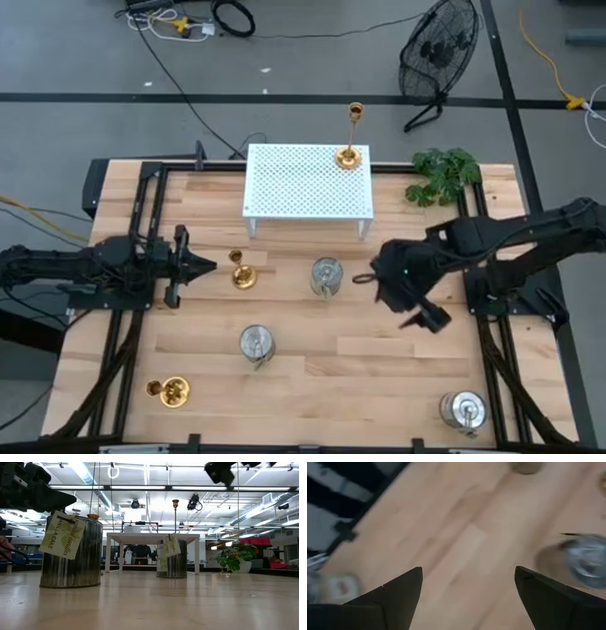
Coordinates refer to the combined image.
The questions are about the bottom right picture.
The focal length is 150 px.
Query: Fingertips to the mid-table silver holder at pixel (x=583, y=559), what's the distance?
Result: 191 millimeters
